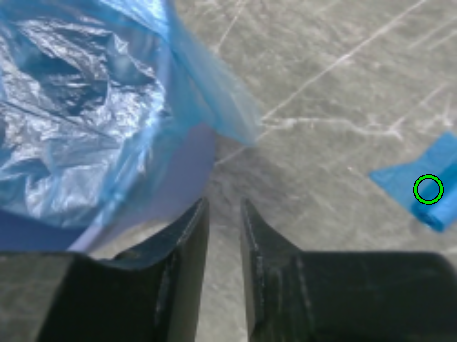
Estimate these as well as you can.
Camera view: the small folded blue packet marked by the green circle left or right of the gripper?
right

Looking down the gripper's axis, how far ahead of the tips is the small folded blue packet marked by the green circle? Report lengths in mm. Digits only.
133

